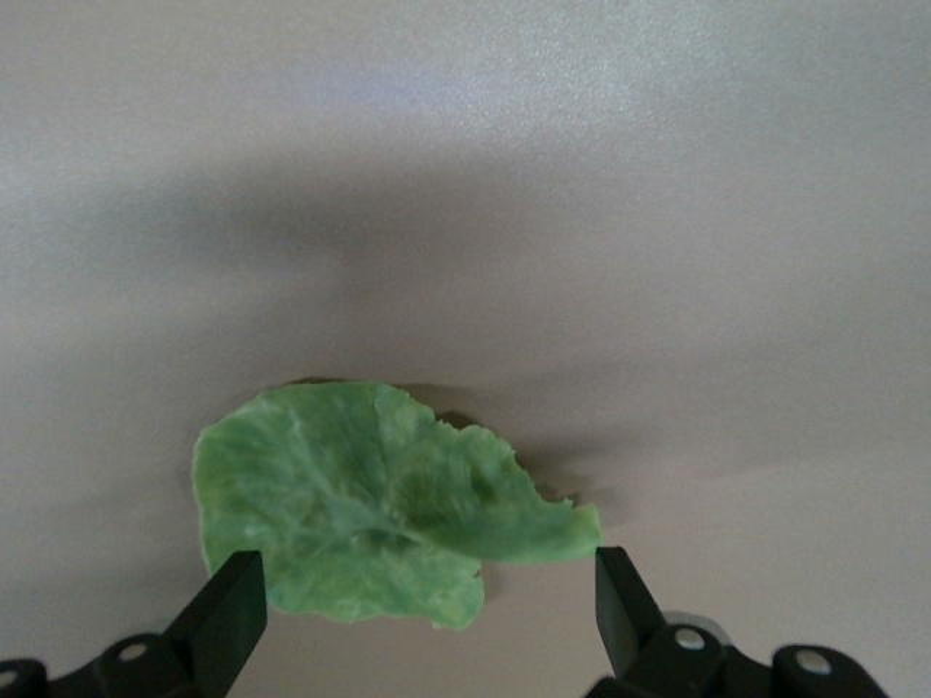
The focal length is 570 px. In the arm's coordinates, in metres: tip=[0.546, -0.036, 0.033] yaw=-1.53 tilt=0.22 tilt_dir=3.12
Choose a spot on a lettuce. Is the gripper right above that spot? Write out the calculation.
Lettuce: at (374, 518)
Where the gripper would land: (438, 489)
Offset right in the image: about -0.024 m
Offset up in the image: about -0.014 m
Image right, in the arm's axes = (cos(yaw), sin(yaw)) = (cos(-1.53), sin(-1.53)) = (0.041, -0.999)
Image up, in the arm's axes = (-sin(yaw), cos(yaw)) = (0.999, 0.041)
Move = offset right * image right + offset up * image up = -0.024 * (0.041, -0.999) + (-0.014) * (0.999, 0.041) = (-0.015, 0.023) m
New position = tip + move = (0.546, -0.036) + (-0.015, 0.023) = (0.531, -0.013) m
Distance to move = sqrt((-0.015)^2 + 0.023^2) = 0.027 m
Lined up (within 0.02 m)? 0.027 >= 0.02, so no
